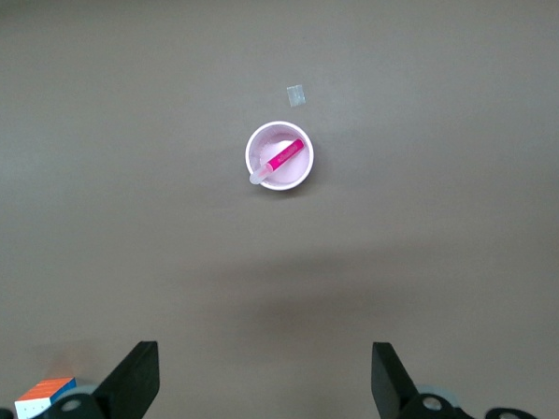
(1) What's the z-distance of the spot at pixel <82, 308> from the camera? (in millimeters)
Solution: About 628 millimeters
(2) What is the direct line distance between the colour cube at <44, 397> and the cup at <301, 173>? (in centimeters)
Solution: About 54.7 centimeters
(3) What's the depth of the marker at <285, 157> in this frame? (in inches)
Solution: About 20.3 inches
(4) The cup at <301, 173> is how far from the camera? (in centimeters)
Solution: About 54.3 centimeters
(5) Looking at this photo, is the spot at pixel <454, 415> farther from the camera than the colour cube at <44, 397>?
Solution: No
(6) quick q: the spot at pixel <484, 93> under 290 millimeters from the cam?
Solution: No
